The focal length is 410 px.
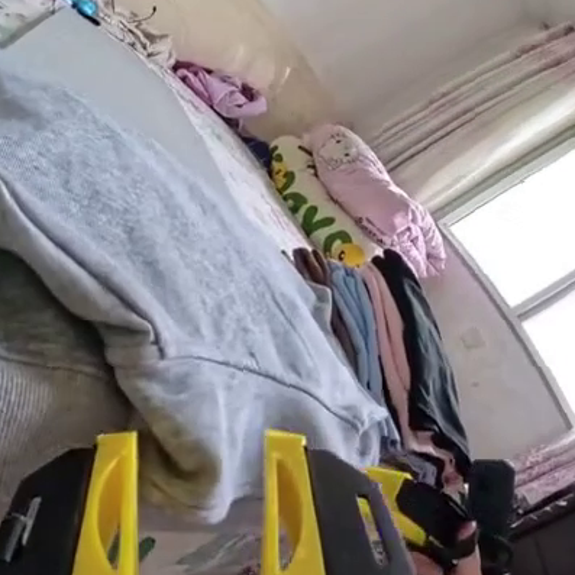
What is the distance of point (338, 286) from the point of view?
74.9 cm

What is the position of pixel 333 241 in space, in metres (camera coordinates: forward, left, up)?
(1.647, -0.183, 0.185)

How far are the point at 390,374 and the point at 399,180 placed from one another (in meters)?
2.008

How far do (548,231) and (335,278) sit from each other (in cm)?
203.3

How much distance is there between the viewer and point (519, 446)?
5.145 feet

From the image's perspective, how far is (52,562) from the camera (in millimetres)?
56

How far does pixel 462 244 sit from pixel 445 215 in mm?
216

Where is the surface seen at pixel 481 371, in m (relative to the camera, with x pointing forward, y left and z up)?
(1.823, -0.927, -0.336)

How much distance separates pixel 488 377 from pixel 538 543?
0.974 m

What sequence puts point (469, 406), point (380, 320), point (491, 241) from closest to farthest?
point (380, 320) → point (469, 406) → point (491, 241)

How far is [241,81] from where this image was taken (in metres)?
2.257

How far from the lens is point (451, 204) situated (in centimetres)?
250.0

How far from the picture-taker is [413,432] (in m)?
0.582

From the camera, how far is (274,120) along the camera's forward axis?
2.623m

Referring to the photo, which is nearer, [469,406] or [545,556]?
[545,556]

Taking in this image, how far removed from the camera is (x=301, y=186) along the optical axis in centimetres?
188.8

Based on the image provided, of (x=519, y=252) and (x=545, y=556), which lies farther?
(x=519, y=252)

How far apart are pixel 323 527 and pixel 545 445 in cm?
179.1

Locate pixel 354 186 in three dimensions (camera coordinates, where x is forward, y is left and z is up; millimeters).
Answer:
(1783, -289, 440)

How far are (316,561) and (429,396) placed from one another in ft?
1.938

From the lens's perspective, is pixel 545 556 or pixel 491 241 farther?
pixel 491 241

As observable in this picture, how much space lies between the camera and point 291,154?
2064 millimetres

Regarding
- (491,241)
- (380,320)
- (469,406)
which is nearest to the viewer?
(380,320)
